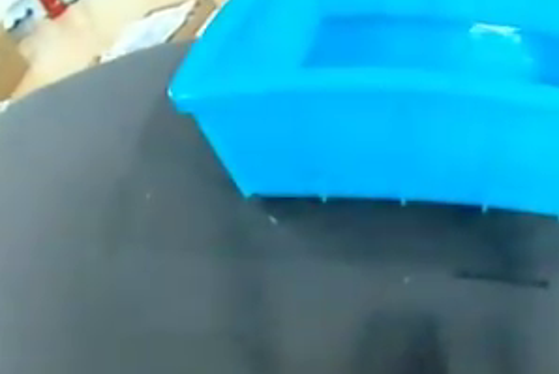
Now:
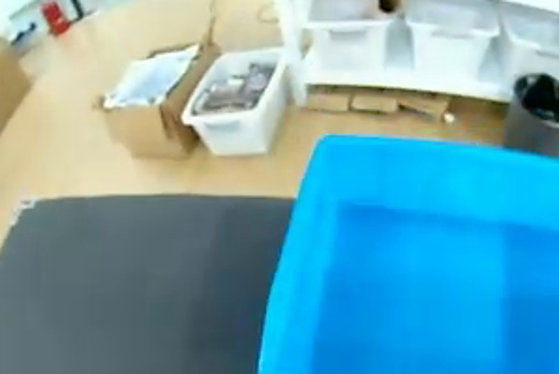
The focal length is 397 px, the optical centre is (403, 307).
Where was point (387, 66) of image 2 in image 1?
hidden
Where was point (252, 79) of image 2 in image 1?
hidden
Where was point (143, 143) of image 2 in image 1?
hidden
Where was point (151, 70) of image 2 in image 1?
[147, 26]
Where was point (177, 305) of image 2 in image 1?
[123, 133]
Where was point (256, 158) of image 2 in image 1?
hidden
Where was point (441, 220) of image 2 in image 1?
[447, 24]
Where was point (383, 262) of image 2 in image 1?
[375, 55]
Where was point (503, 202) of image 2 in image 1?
out of view
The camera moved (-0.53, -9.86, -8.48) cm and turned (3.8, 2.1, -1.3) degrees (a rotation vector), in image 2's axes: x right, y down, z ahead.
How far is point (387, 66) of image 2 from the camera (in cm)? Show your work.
In image 1: hidden, so can't triangulate
Estimated depth: about 120.8 cm
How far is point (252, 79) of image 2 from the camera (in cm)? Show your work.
In image 1: hidden, so can't triangulate
Estimated depth: about 120.7 cm
